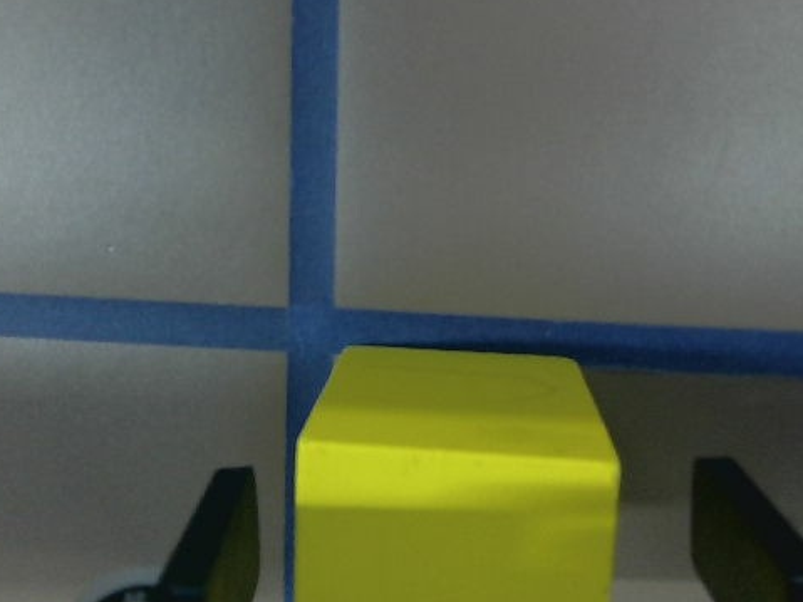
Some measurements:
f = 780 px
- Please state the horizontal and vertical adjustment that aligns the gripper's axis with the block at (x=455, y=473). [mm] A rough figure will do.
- 6 mm to the left / 22 mm up
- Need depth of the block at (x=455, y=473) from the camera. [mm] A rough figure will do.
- 116 mm
